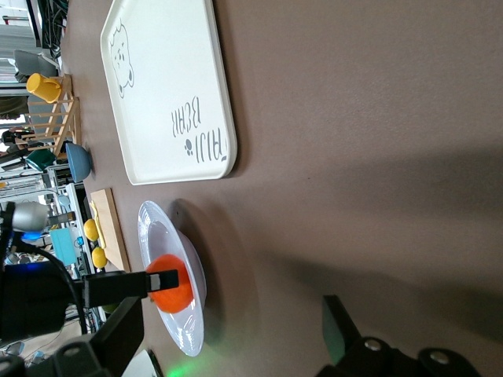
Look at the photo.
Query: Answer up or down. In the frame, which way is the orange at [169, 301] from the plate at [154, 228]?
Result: Down
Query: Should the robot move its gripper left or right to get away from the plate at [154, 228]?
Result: Right
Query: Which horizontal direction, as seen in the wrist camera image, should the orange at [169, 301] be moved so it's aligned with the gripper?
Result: Right
